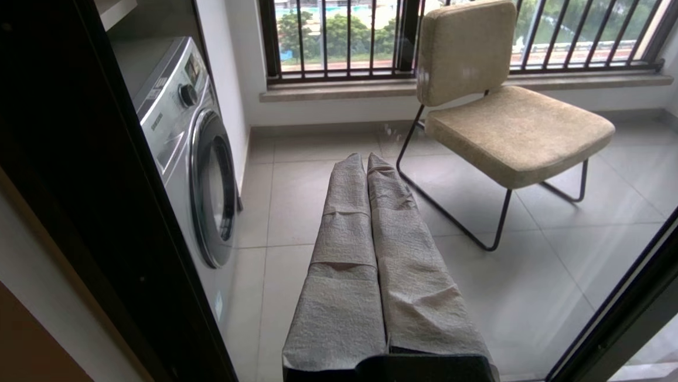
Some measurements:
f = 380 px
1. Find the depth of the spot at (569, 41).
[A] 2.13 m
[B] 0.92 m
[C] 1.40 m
A
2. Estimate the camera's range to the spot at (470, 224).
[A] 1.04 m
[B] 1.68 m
B
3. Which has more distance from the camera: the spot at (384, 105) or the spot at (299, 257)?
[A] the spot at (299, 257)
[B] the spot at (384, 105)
B
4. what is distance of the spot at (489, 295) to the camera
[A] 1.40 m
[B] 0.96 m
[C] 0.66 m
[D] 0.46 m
A
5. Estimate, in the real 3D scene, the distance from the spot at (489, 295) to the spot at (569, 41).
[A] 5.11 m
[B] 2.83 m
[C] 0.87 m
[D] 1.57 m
D
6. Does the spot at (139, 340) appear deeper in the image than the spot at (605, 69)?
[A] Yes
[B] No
B
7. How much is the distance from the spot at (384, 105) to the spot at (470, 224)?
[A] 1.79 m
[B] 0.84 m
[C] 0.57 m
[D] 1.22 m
B
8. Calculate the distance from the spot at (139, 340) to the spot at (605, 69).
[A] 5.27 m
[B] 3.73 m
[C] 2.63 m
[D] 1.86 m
C
